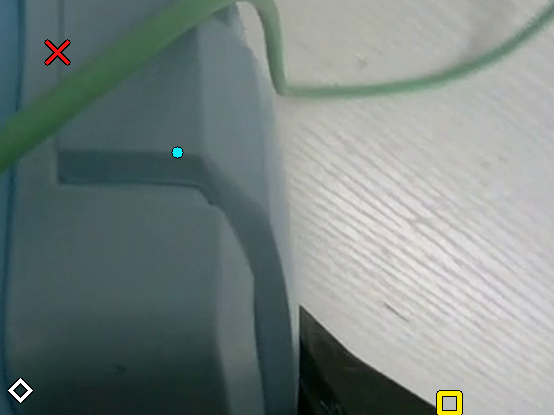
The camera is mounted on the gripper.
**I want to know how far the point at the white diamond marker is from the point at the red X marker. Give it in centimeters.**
3.6 cm.

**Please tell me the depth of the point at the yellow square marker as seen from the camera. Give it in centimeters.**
23.6 cm.

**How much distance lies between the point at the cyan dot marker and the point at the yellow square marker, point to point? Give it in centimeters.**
18.6 cm.

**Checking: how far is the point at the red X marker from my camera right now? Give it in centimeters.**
7.3 cm.

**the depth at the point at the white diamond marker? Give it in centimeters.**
6.8 cm.

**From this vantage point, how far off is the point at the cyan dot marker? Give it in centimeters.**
7.6 cm.

